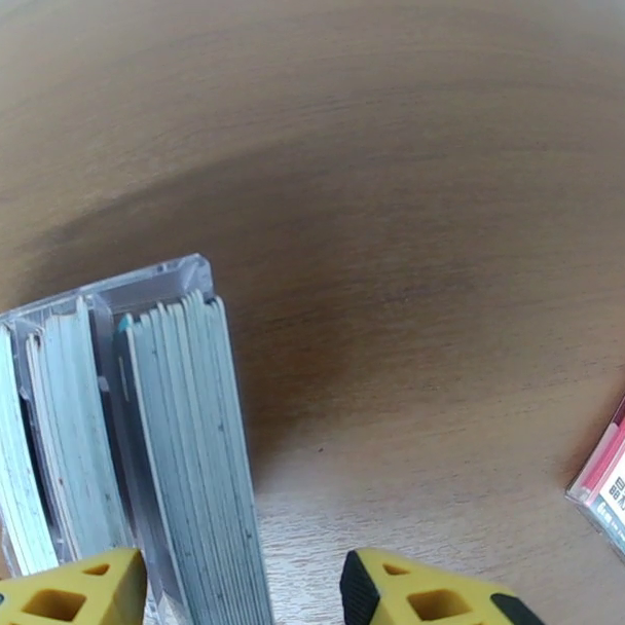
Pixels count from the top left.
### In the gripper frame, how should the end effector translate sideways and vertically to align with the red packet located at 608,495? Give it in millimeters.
right: 146 mm / down: 32 mm

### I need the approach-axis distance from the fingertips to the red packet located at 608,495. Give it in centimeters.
2.5 cm

